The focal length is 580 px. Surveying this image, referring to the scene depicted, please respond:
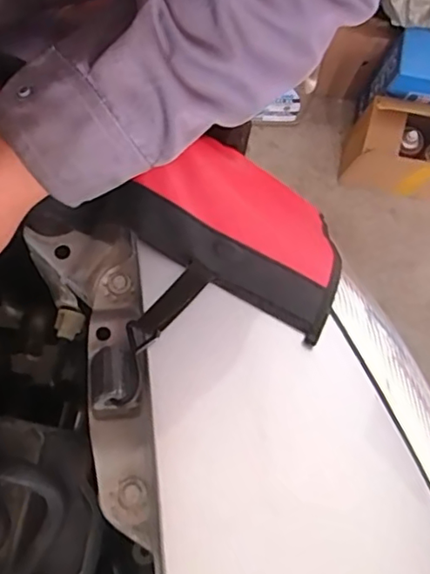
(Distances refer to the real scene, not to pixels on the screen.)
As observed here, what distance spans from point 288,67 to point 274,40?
0.076 ft

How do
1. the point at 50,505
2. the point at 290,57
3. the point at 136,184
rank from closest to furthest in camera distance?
1. the point at 290,57
2. the point at 50,505
3. the point at 136,184

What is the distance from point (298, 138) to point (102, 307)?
3.692 ft

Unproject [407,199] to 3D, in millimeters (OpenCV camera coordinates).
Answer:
(450, -215, 1382)

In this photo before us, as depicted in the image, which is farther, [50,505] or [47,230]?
[47,230]

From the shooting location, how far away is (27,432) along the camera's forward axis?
1.335ft

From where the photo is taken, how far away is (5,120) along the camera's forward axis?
11.43 inches

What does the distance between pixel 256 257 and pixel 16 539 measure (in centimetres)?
24.5

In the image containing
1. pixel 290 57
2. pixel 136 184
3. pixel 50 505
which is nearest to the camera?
pixel 290 57

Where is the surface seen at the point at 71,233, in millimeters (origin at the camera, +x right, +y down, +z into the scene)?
(-112, -43, 441)

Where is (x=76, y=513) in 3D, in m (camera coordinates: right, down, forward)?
(-0.092, 0.145, 0.390)

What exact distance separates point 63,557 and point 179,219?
23.3cm

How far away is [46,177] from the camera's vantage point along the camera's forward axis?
298 mm

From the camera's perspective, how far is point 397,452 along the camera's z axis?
366 mm

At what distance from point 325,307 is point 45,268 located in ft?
0.703

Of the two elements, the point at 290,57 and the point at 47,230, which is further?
the point at 47,230

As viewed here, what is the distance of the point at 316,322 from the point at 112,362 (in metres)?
0.136

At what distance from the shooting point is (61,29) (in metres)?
0.392

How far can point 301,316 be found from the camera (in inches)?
15.36

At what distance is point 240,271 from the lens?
0.399m

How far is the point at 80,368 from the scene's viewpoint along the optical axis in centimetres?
60.7

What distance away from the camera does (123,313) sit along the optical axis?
0.399 meters
